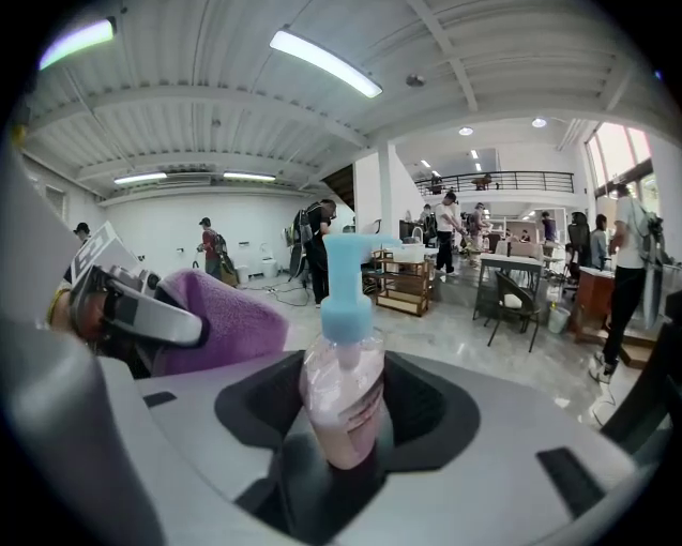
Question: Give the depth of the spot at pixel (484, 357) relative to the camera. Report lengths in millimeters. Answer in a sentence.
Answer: The estimated depth of the spot at pixel (484, 357) from the camera is 999 millimeters.

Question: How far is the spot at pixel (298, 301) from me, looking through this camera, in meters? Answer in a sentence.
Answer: The range from the camera to the spot at pixel (298, 301) is 2.620 meters.

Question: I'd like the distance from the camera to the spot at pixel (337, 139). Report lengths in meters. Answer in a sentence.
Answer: The spot at pixel (337, 139) appears at a camera distance of 2.561 meters.

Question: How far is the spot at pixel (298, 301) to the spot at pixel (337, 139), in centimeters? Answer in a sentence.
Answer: The estimated distance from the spot at pixel (337, 139) to the spot at pixel (298, 301) is 307.1 centimeters.

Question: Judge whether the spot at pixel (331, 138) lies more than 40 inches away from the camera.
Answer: Yes.

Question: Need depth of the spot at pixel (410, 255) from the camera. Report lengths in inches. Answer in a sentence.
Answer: Seen from the camera, the spot at pixel (410, 255) lies at a depth of 70.1 inches.

